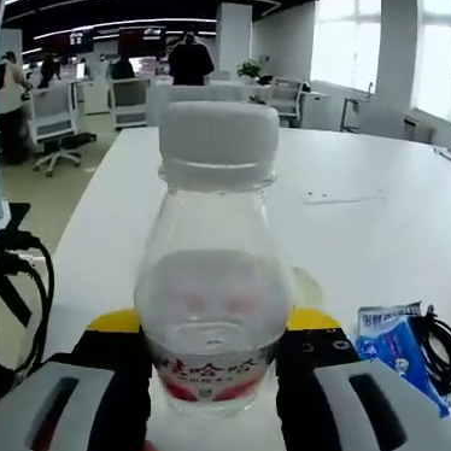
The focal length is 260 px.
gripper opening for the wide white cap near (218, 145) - 0.8in
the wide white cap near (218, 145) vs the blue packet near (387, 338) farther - the blue packet
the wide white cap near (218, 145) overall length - 1.1in
